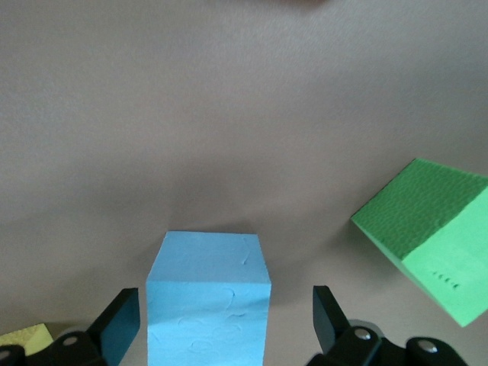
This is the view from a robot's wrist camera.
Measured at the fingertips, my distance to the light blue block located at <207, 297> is 2 centimetres.
